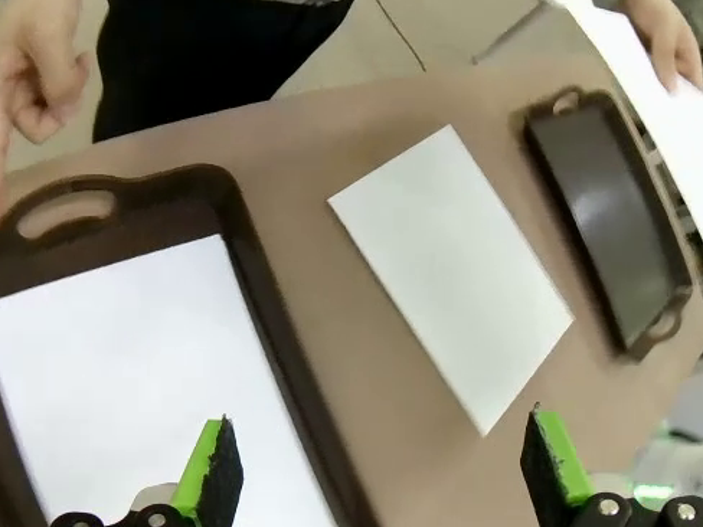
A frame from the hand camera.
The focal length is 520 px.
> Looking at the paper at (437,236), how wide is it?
29.9cm.
